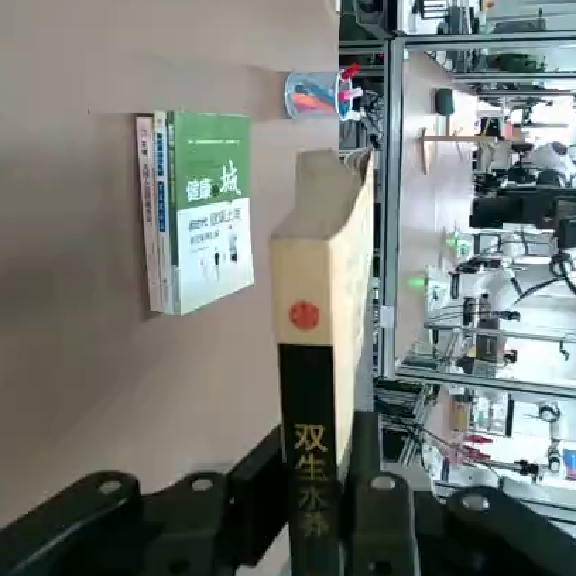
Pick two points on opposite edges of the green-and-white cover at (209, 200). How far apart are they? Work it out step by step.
True size ≈ 23.4 cm
Opposite edges: (209, 113), (211, 301)
Size in pixels = √((211 - 209)² + (301 - 113)²) = 188 px
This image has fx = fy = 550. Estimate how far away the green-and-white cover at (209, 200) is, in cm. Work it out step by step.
Depth = focal length · true size / size in pixels = 550 · 23.4 / 188 = 68.5 cm
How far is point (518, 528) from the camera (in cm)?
9.5
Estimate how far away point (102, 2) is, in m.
0.55
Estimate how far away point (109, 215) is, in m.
0.58
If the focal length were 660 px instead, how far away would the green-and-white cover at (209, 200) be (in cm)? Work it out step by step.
Depth = focal length · true size / size in pixels = 660 · 23.4 / 188 = 82.1 cm
